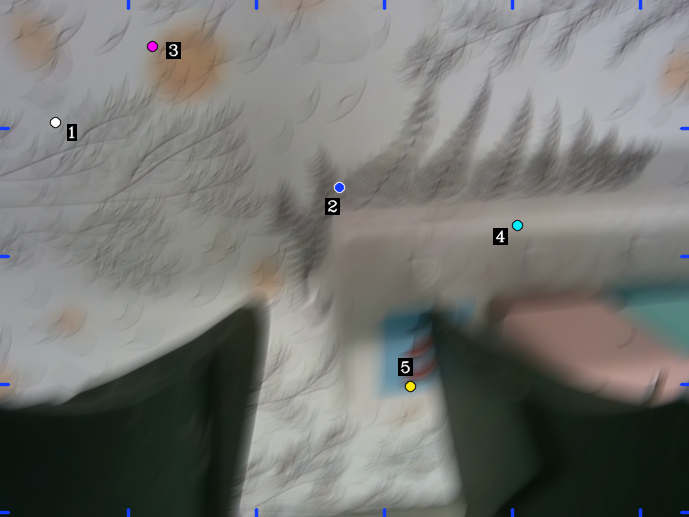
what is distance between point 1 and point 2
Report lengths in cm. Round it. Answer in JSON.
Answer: {"answer_cm": 10}
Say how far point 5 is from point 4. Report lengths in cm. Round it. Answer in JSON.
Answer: {"answer_cm": 7}
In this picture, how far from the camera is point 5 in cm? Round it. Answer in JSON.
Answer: {"answer_cm": 16}
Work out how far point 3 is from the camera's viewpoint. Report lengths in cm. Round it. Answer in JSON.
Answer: {"answer_cm": 14}
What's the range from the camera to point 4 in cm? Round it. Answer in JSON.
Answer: {"answer_cm": 14}
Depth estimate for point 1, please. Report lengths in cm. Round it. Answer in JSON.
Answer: {"answer_cm": 14}
